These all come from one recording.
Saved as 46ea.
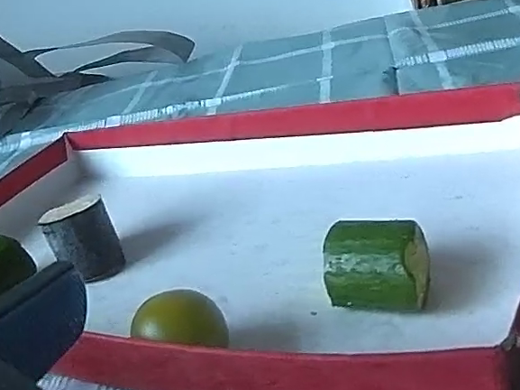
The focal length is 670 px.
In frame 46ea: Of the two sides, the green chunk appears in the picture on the right.
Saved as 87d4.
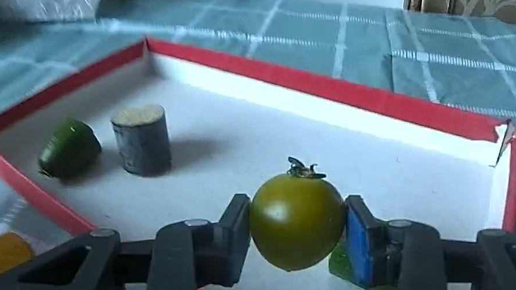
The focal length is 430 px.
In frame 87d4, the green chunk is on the left.
